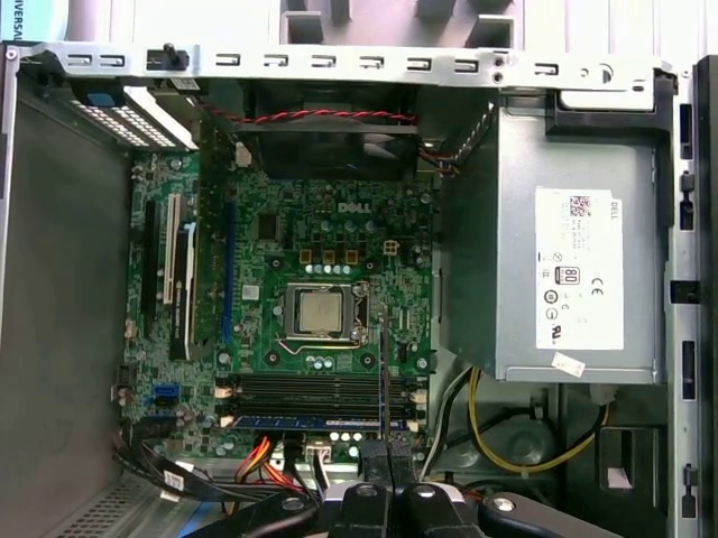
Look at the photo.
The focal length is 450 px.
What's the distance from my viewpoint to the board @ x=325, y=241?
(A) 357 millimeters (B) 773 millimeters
A

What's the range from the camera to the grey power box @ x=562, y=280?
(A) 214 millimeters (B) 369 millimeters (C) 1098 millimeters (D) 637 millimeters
A

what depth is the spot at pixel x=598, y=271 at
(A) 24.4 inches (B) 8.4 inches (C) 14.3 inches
B

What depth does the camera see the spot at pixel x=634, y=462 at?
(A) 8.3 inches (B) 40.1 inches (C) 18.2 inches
A

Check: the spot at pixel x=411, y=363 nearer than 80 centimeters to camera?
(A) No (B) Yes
B

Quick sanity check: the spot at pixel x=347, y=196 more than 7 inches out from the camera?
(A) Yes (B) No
A

